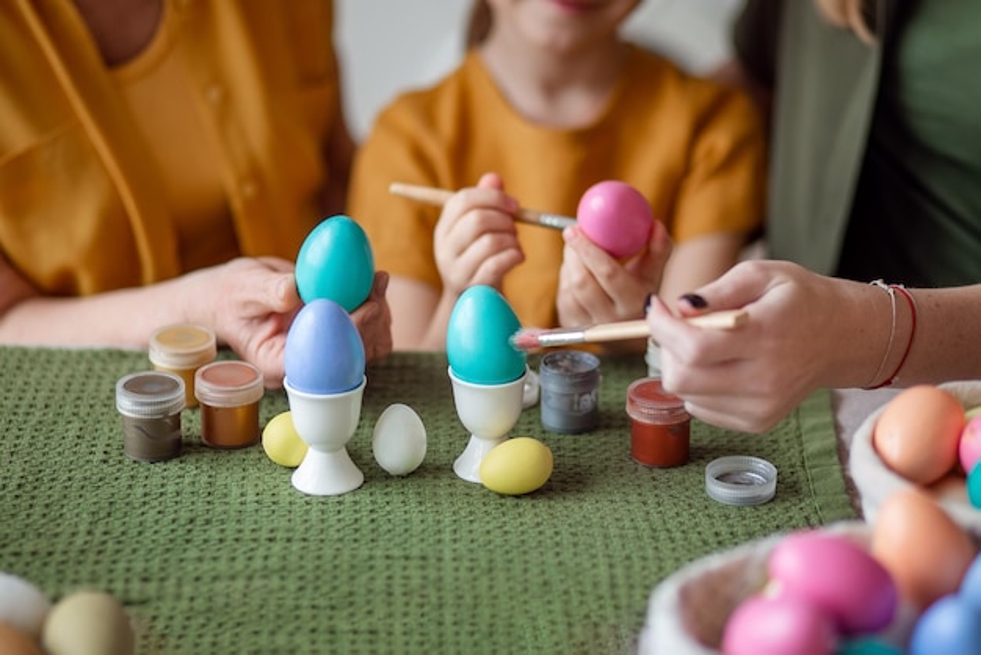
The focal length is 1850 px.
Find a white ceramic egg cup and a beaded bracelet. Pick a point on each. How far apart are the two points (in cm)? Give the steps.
White ceramic egg cup: pixel (326, 439), depth ≈ 101.2 cm
Beaded bracelet: pixel (894, 332), depth ≈ 102.4 cm
Difference in the image plane ≈ 31.8 cm
Depth difference = 102.4 − 101.2 = 1.2 cm
Distance = √(difference in the image plane² + depth difference²) = √(31.8² + 1.2²) = 31.8 cm
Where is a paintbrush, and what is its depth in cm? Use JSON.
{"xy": [618, 331], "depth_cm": 98.2}
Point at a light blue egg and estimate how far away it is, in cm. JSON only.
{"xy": [483, 339], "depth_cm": 102.6}
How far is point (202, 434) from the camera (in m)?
1.073
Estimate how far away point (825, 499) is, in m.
1.016
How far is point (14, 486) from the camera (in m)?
1.020
